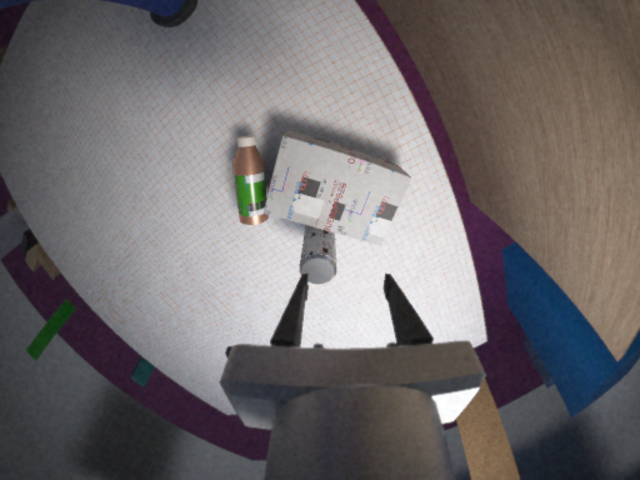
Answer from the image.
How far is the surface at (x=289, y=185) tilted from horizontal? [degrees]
0
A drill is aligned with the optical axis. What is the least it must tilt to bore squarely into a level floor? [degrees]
30
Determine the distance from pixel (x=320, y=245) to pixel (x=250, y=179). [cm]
14.7
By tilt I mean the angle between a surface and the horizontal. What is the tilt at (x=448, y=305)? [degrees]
0
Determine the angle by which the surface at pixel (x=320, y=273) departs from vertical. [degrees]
90
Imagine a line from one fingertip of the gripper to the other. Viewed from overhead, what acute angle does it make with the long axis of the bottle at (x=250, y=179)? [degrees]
89
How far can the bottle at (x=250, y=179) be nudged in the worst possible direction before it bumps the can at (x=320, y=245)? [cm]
6.6
